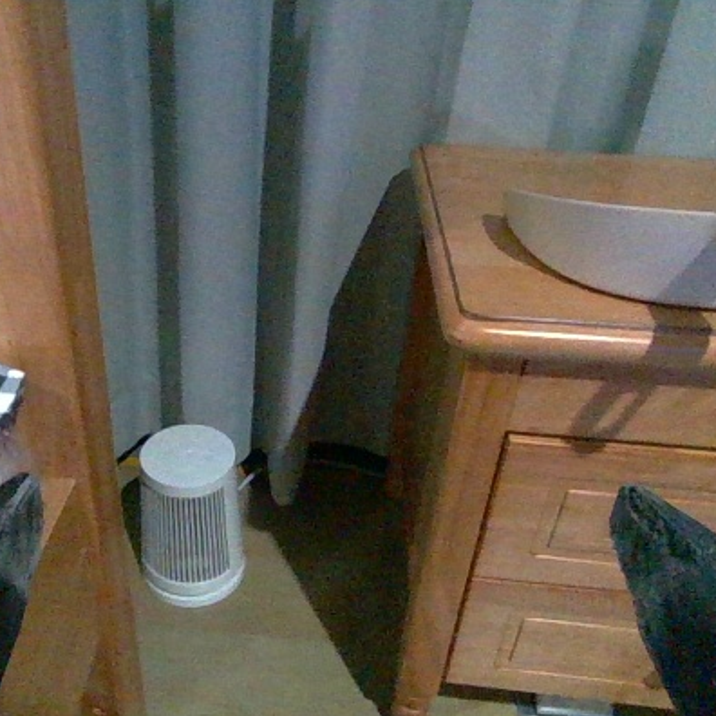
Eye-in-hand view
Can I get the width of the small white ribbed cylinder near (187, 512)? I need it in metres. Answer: ~0.124 m
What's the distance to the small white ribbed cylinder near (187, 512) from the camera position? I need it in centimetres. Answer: ~81.9 cm
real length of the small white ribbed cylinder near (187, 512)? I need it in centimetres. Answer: ~22.7 cm
